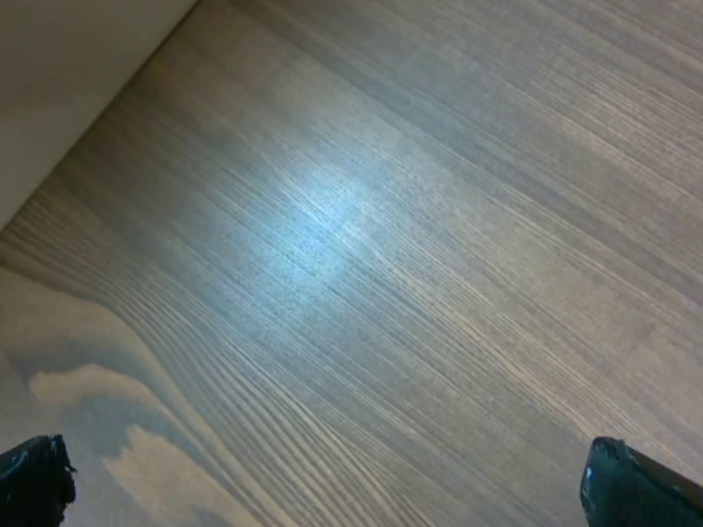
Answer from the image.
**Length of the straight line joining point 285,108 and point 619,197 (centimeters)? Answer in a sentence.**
It comes to 28.2 cm.

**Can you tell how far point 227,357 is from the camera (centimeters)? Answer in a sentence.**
I'd estimate 44.0 cm.

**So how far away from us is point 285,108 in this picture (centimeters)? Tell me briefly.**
About 46.6 cm.

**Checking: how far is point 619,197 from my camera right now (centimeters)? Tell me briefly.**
About 42.9 cm from the camera.

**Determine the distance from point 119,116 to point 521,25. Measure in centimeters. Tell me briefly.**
Approximately 36.0 cm.

